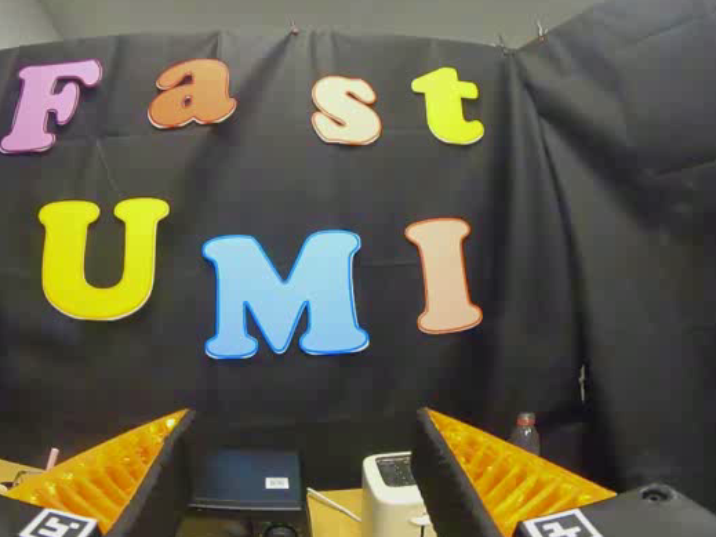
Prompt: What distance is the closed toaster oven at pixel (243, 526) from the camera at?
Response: 41.6 centimeters

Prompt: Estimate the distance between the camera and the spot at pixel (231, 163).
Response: 94.2 centimeters

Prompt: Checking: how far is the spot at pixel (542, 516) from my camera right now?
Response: 7.3 centimeters

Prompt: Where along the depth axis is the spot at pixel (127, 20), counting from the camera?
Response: 168.9 centimeters

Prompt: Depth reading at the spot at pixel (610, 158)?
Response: 86.8 centimeters

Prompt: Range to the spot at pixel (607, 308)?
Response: 84.6 centimeters

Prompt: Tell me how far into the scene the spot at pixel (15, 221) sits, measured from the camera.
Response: 79.7 centimeters

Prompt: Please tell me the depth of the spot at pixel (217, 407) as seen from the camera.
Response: 83.8 centimeters

